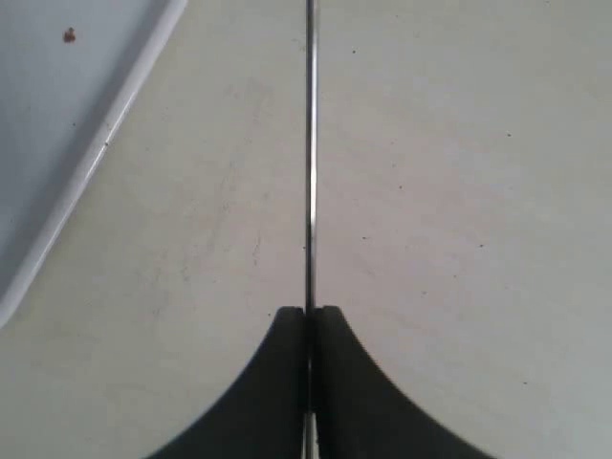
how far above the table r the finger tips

I'd estimate 82 millimetres.

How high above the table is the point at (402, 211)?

It's 0 millimetres up.

